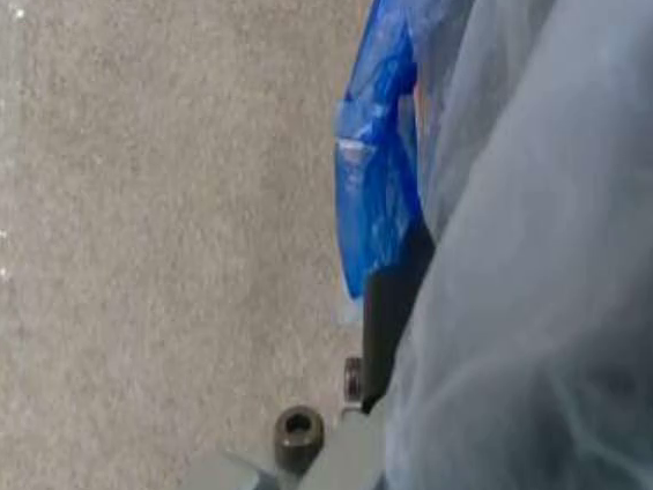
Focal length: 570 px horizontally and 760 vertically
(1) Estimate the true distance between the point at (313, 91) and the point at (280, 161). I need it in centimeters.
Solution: 3.8 centimeters.
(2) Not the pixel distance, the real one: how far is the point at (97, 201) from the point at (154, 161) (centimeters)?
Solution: 3.6 centimeters.
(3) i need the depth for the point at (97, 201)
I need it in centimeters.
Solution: 34.1 centimeters.
